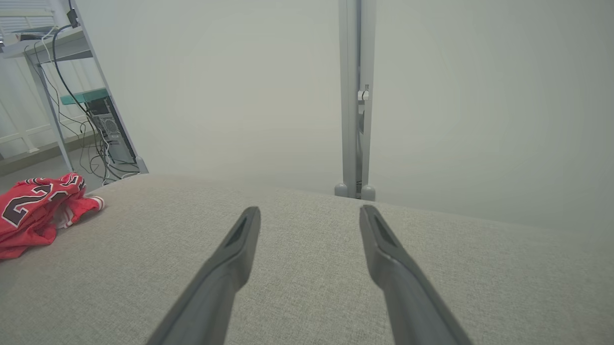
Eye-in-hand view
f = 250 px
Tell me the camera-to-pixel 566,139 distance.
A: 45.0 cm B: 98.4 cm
A
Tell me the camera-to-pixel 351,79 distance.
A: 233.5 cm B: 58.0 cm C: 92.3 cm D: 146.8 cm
B
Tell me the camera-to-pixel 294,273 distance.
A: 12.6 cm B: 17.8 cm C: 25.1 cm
C
